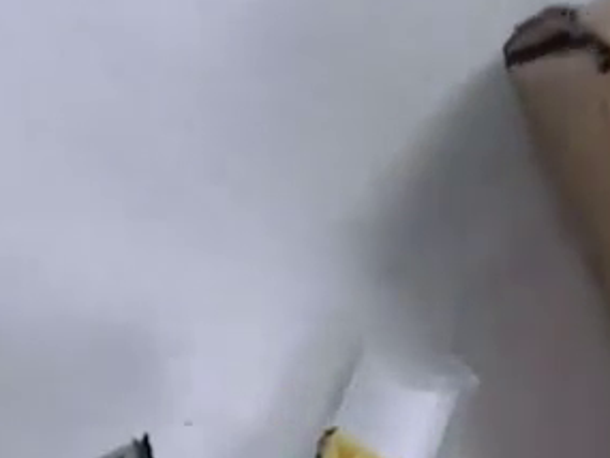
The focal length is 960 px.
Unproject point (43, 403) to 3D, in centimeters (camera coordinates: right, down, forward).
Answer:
(-5.1, 3.4, 18.3)

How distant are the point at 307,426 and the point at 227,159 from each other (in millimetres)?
52

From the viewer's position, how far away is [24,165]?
0.18 m

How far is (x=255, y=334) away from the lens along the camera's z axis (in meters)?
0.18

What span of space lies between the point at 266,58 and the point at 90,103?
0.109 ft

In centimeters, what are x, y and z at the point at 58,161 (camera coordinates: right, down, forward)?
(-4.6, -1.3, 18.0)

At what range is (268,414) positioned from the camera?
182mm

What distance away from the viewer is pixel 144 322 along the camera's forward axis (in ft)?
0.60

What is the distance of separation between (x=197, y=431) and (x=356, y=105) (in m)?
0.07

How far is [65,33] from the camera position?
179 millimetres

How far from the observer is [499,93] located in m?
0.18

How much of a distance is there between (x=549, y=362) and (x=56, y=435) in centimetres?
9.5

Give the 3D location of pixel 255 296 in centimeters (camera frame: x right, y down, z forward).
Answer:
(-0.9, 1.3, 18.1)

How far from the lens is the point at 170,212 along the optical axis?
180 mm

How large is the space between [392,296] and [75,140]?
2.58 inches

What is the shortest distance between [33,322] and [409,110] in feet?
0.27

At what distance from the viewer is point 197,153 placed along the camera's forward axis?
179 millimetres

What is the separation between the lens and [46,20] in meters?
0.18
